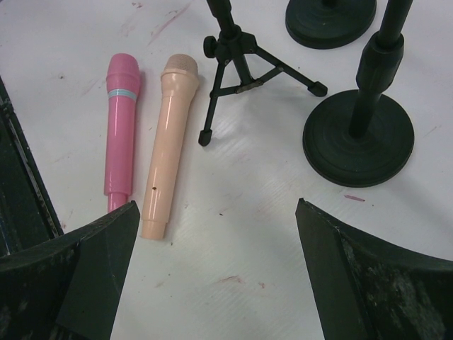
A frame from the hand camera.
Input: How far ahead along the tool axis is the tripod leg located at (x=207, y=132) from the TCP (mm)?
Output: roughly 171 millimetres
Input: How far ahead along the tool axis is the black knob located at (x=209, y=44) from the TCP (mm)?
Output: roughly 192 millimetres
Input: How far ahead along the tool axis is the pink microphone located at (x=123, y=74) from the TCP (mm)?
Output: roughly 263 millimetres
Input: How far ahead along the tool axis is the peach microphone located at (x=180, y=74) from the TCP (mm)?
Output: roughly 230 millimetres
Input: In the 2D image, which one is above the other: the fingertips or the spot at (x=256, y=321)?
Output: the fingertips
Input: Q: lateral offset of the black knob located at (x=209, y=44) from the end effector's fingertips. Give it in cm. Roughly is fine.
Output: left 1 centimetre
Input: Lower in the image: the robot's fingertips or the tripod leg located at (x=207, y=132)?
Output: the robot's fingertips
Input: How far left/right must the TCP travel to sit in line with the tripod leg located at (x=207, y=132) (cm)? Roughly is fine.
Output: left 2 centimetres
